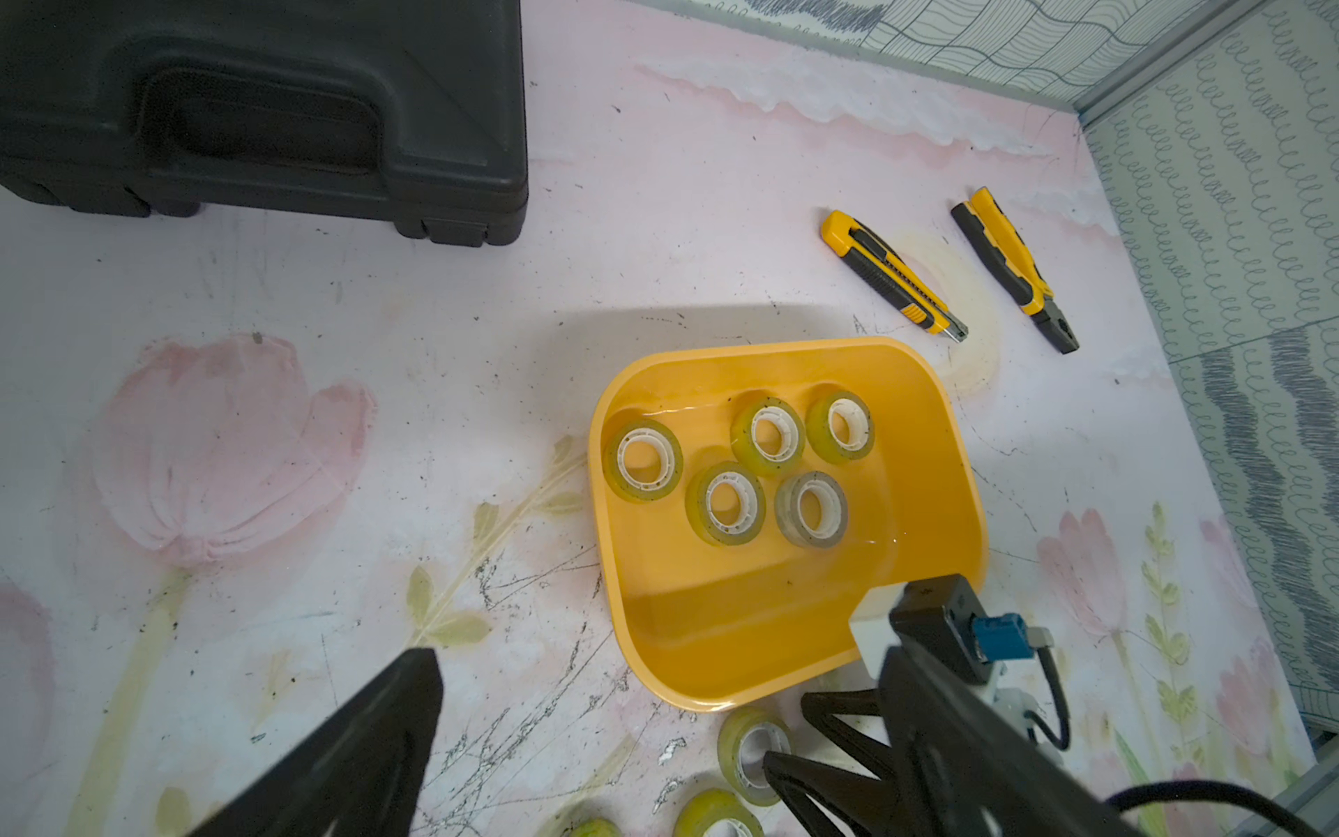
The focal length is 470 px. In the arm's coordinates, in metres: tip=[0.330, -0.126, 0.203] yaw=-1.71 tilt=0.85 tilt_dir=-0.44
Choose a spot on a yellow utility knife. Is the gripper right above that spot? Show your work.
Yellow utility knife: at (867, 254)
Going straight down, the gripper lands at: (556, 614)
Error right in the image ≈ 0.230 m
Error up in the image ≈ 0.251 m
Image right, in the arm's axes = (cos(yaw), sin(yaw)) = (cos(-1.71), sin(-1.71)) = (-0.139, -0.990)
Image up, in the arm's axes = (-sin(yaw), cos(yaw)) = (0.990, -0.139)
Move = error right * image right + error up * image up = 0.230 * (-0.139, -0.990) + 0.251 * (0.990, -0.139) = (0.217, -0.263) m
New position = tip + move = (0.330, -0.126) + (0.217, -0.263) = (0.547, -0.389) m
Length of the move = sqrt(0.217^2 + (-0.263)^2) = 0.341 m
Lined up (within 0.02 m)? 0.341 >= 0.02, so no
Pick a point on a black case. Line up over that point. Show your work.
Black case: at (351, 109)
Going straight down, the gripper lands at: (556, 614)
Error right in the image ≈ -0.124 m
Error up in the image ≈ 0.227 m
Image right, in the arm's axes = (cos(yaw), sin(yaw)) = (cos(-1.71), sin(-1.71)) = (-0.139, -0.990)
Image up, in the arm's axes = (-sin(yaw), cos(yaw)) = (0.990, -0.139)
Move = error right * image right + error up * image up = -0.124 * (-0.139, -0.990) + 0.227 * (0.990, -0.139) = (0.242, 0.091) m
New position = tip + move = (0.330, -0.126) + (0.242, 0.091) = (0.572, -0.035) m
Length of the move = sqrt(0.242^2 + 0.091^2) = 0.259 m
Lined up already (within 0.02 m)? 0.259 >= 0.02, so no
